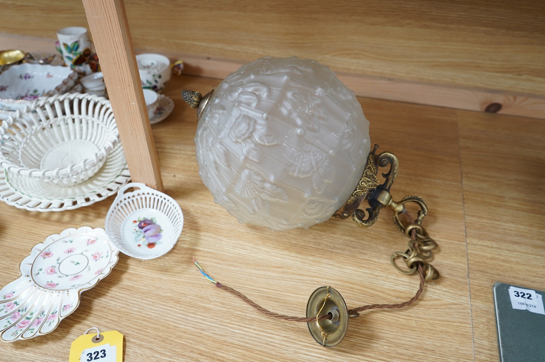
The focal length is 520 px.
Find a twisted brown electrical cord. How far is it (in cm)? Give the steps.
Position in the image: (327, 317)
Edge pixels: (216, 286), (420, 294)
Span in pixels = sqrt((420 - 216)^2 + (294 - 286)^2) = 204 px
True span: about 26.7 cm
Distance from the camera = focal length * true span / span in pixels = 520 * 26.7 / 204 = 68.1 cm
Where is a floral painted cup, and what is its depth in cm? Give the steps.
Position in the image: (75, 48)
Edge pixels: (68, 27), (83, 73)
Span in pixels = sqrt((83 - 68)^2 + (73 - 27)^2) = 48 px
True span: about 9.7 cm
Distance from the camera = focal length * true span / span in pixels = 520 * 9.7 / 48 = 105.1 cm
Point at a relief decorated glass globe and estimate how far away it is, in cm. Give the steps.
Position in the image: (281, 143)
Edge pixels: (183, 94), (363, 171)
Span in pixels = sqrt((363 - 183)^2 + (171 - 94)^2) = 196 px
True span: about 24.0 cm
Distance from the camera = focal length * true span / span in pixels = 520 * 24.0 / 196 = 63.7 cm
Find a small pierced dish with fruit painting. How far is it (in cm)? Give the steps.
Position in the image: (144, 222)
Edge pixels: (110, 206), (178, 237)
Span in pixels = sqrt((178 - 110)^2 + (237 - 206)^2) = 75 px
True span: about 11.0 cm
Distance from the camera = focal length * true span / span in pixels = 520 * 11.0 / 75 = 76.3 cm
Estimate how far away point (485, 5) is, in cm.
90.5
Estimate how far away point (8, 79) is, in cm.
97.8
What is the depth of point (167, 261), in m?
0.727
